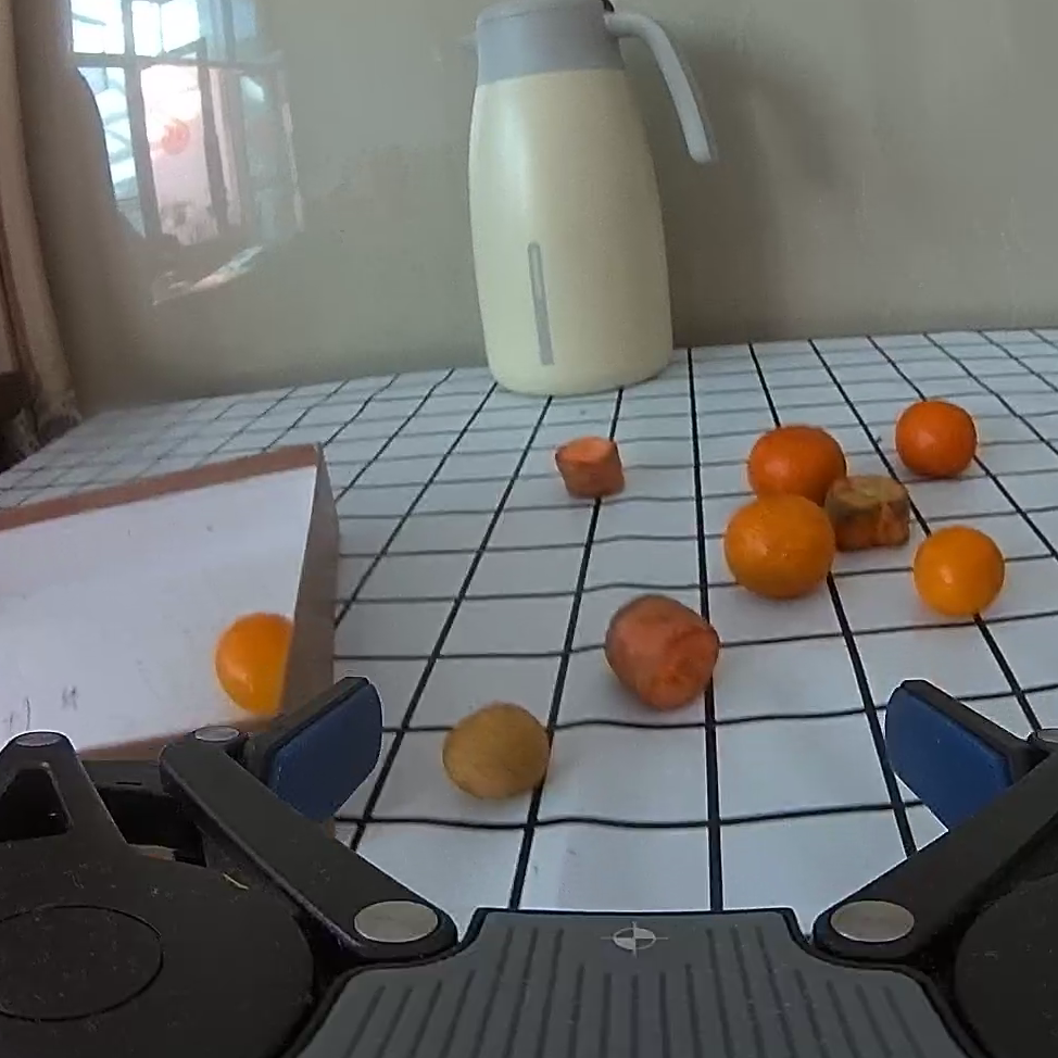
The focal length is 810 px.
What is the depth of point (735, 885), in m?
0.17
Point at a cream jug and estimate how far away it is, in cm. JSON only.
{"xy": [570, 210], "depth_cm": 49.1}
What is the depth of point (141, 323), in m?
0.67
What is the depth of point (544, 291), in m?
0.51
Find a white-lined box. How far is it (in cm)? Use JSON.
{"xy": [37, 600], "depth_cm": 31.8}
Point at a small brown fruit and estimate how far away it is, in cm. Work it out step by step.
Location: (495, 748)
Opposite edges: (442, 752), (550, 752)
Apparent size = 550 - 442 = 108 px
Real size ~ 2.8 cm
Depth = focal length * real size / apparent size = 810 * 2.8 / 108 = 21.0 cm
